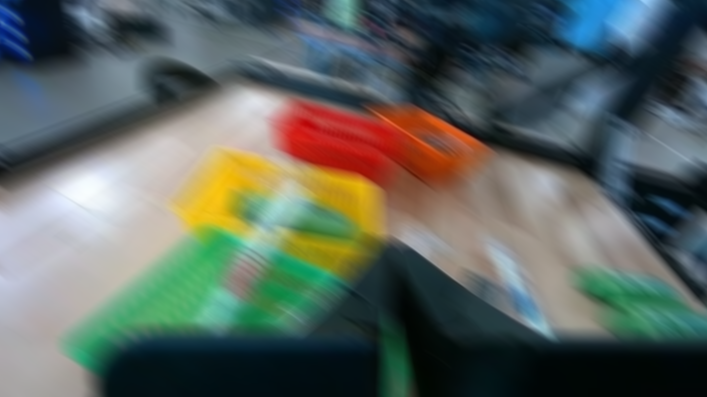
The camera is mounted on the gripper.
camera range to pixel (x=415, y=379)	7.6cm
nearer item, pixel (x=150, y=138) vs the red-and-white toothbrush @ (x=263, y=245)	the red-and-white toothbrush @ (x=263, y=245)
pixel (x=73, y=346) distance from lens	16.6cm
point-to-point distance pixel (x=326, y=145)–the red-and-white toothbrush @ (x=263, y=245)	22.8cm
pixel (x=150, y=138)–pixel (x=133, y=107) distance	7.7cm
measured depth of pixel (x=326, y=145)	43.8cm
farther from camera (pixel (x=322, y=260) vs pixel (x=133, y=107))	pixel (x=133, y=107)
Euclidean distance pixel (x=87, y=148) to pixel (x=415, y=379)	48.1cm
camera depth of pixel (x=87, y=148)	41.4cm
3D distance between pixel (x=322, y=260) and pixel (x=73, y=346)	15.6cm
